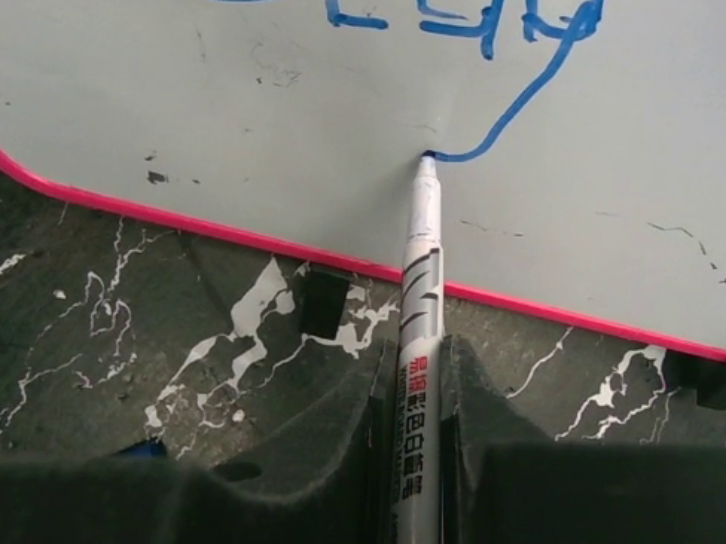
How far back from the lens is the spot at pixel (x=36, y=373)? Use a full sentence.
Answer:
The distance between the lens and the spot at pixel (x=36, y=373) is 22.9 cm.
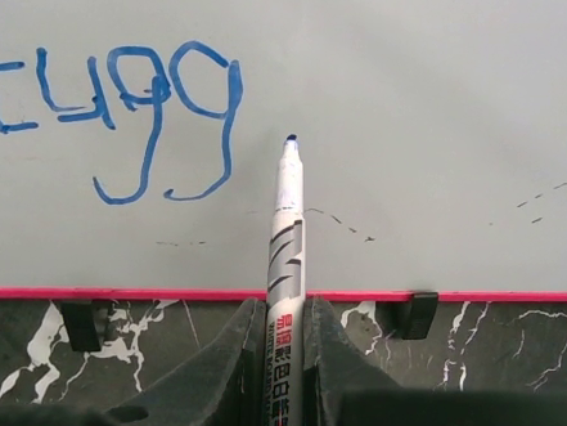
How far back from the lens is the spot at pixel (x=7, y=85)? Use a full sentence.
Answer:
The distance between the lens and the spot at pixel (x=7, y=85) is 19.0 cm.
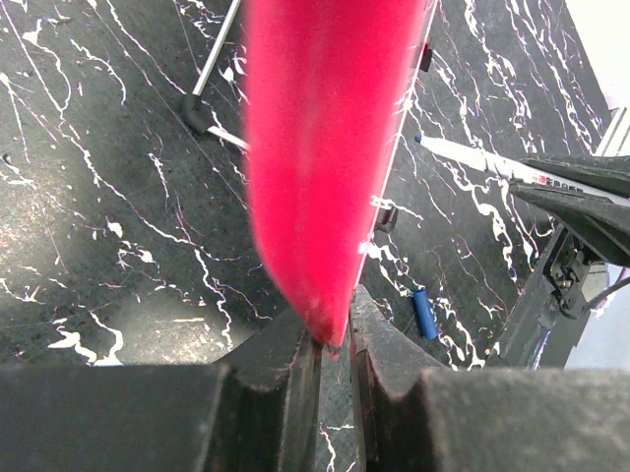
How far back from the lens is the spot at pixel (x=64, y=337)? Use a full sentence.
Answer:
The distance between the lens and the spot at pixel (x=64, y=337) is 22.1 cm.
